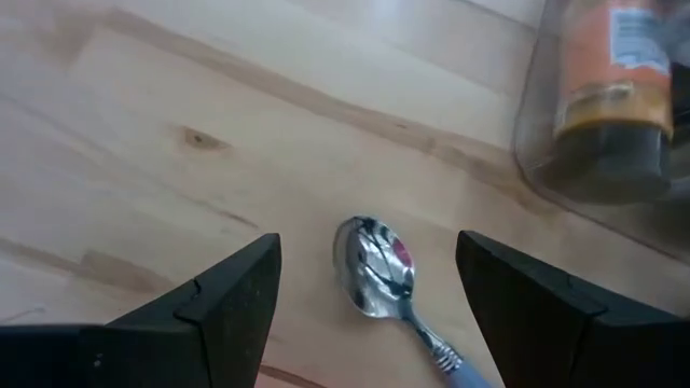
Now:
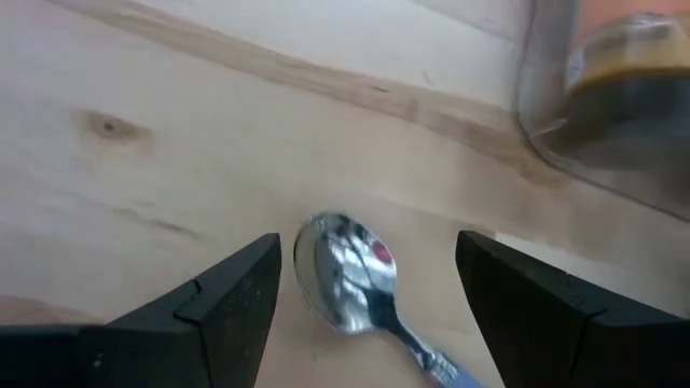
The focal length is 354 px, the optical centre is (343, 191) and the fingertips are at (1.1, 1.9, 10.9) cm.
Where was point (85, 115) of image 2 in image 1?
[180, 129]
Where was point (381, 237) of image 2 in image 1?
[401, 238]
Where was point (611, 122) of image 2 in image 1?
[591, 161]
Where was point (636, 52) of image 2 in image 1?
[607, 106]
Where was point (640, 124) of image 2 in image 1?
[612, 163]
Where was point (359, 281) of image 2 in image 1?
[380, 272]
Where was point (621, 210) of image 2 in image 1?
[606, 240]
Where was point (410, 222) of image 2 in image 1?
[425, 231]
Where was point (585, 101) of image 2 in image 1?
[570, 143]
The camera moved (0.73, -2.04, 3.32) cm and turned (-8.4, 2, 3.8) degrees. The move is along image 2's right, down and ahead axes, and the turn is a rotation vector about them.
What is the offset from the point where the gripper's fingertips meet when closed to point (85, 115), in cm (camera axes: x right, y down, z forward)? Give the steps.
Match in image 1: (180, 129)
Lens distortion: small
Corrected for the turn = (180, 129) rotated by (8.4, -2, -3.8) degrees = (153, 84)
Parallax in x = 153 - 85 = 68 px
Pixels from centre = 153 - 343 = -190 px
Depth = (focal length × move right - pixels from centre × move ahead) / parallax = (354 × 0.73 - (-190) × 3.32) / 68 = (258.42 - (-630.8)) / 68 = 889.22 / 68 = 13.1 cm
Right of the camera ≈ -9.7 cm
Down from the camera ≈ -2.8 cm
Offset = (right, down, depth) - fingertips = (-9.7, -2.8, 13.1) - (1.1, 1.9, 10.9) = (-10.8, -4.7, 2.2) cm
Would closing now pinch that exact spot? no
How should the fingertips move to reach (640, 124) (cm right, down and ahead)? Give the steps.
Match in image 1: (612, 163)
Lens distortion: small
Corrected for the turn = (612, 163) rotated by (8.4, -2, -3.8) degrees = (596, 94)
Parallax in x = 596 - 640 = -44 px
Pixels from centre = 596 - 343 = 253 px
Depth = (focal length × move right - pixels from centre × move ahead) / parallax = (354 × 0.73 - 253 × 3.32) / (-44) = (258.42 - 839.96) / (-44) = -581.54 / (-44) = 13.2 cm
Right of the camera ≈ 11.3 cm
Down from the camera ≈ -2.5 cm
Offset = (right, down, depth) - fingertips = (11.3, -2.5, 13.2) - (1.1, 1.9, 10.9) = (10.2, -4.4, 2.3) cm
Would closing now pinch that exact spot? no
